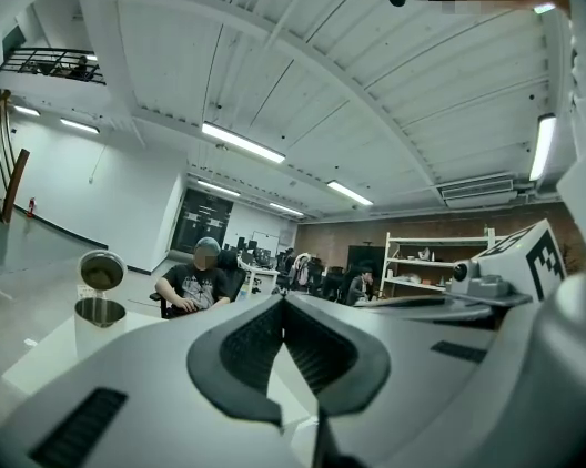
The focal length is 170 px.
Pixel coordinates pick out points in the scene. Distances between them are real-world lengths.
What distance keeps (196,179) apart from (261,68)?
3.85 metres

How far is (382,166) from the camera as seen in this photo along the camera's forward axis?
258.6cm

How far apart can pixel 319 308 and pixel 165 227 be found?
183.79 inches

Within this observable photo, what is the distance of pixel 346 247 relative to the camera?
485.9 cm

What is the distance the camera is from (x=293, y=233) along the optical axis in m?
5.37

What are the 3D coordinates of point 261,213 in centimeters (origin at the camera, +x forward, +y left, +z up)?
(482.4, 92.8, 59.8)

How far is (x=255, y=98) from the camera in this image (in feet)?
5.24

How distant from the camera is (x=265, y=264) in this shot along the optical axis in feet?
10.92

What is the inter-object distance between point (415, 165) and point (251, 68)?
95.25 inches

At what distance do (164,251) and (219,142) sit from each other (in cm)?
364.7

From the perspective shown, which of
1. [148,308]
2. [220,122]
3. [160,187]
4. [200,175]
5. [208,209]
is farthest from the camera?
[208,209]

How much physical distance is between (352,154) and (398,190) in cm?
158.4

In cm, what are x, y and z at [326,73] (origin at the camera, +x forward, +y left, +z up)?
(101.8, -30.5, 131.4)

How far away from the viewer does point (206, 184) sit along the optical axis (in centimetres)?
387.6

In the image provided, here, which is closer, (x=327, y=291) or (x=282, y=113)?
(x=282, y=113)

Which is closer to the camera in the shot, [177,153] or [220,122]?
[220,122]

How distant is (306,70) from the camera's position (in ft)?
3.84

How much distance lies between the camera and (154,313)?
1.79 meters

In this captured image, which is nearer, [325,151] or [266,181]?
[325,151]

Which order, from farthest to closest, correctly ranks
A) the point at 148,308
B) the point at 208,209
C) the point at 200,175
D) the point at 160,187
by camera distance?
the point at 208,209
the point at 200,175
the point at 160,187
the point at 148,308

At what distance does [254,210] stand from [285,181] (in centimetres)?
135.8

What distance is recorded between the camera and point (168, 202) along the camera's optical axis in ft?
10.10

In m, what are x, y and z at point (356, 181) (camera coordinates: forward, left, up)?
(3.299, -1.350, 1.084)
